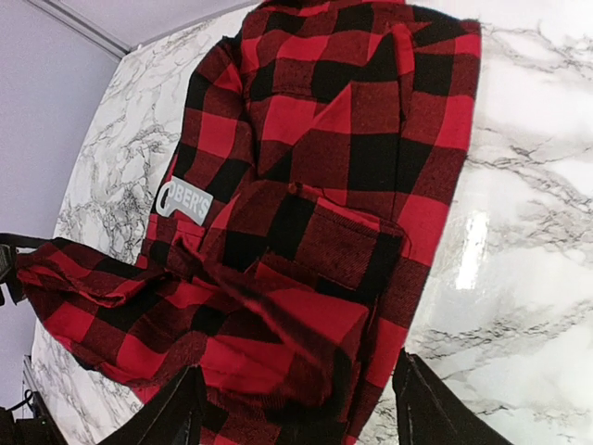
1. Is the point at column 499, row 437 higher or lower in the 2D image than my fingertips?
lower
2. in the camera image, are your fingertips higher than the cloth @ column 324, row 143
no
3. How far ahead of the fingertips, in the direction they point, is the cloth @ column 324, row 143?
about 0.150 m
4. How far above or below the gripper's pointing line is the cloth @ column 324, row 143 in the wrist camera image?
up: 0.042 m
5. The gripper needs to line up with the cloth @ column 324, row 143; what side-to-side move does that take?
right: 0.024 m
